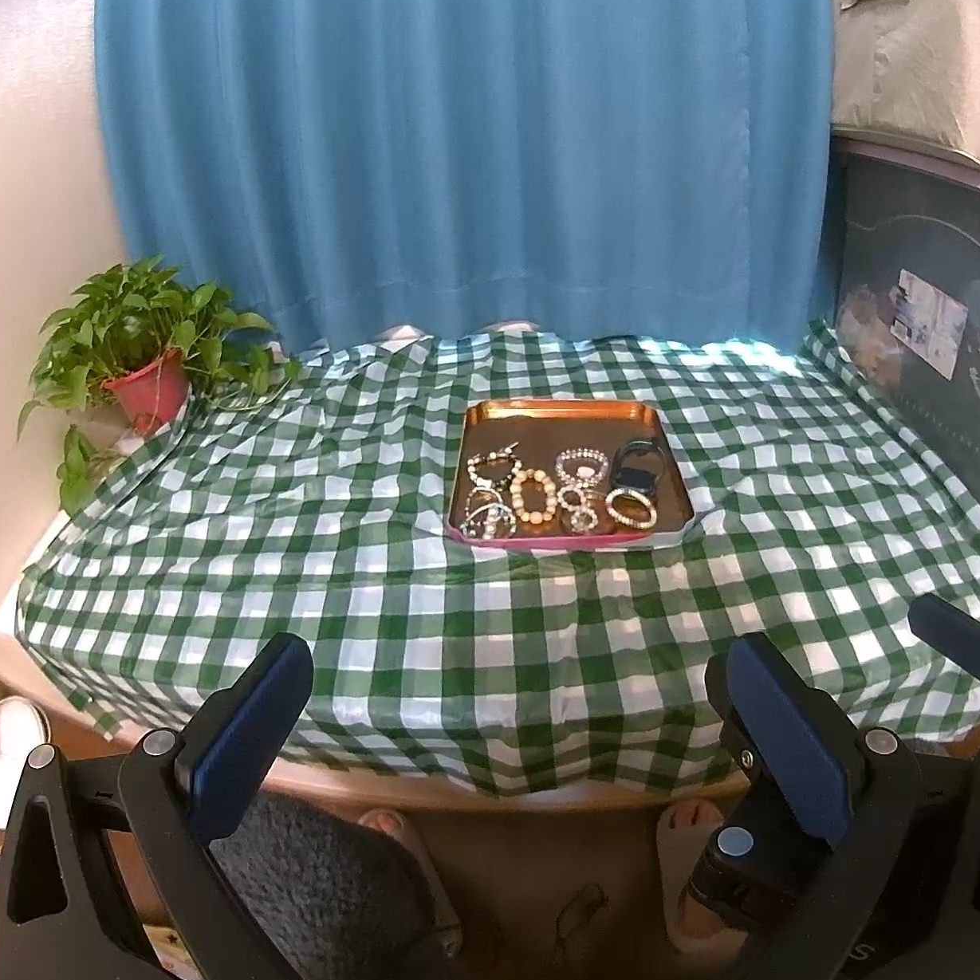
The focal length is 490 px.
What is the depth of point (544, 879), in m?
0.61
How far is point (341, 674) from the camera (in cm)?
37.6
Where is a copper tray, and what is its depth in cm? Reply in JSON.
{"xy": [544, 425], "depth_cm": 64.4}
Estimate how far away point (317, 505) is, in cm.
53.7
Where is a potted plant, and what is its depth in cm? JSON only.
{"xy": [145, 339], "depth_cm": 56.9}
